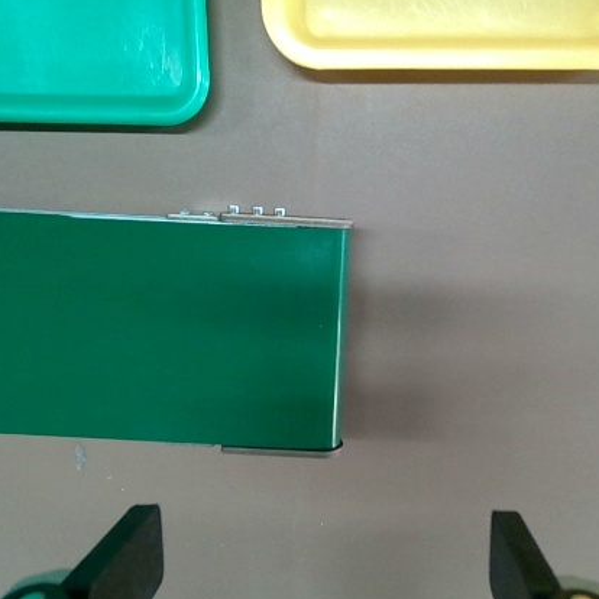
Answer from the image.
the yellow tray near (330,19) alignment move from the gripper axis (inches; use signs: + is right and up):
[-0.5, 9.3]
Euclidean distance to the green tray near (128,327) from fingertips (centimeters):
24.8
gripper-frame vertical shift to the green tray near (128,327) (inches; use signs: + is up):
1.2
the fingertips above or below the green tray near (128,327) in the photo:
below
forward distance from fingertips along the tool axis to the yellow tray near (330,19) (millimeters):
242
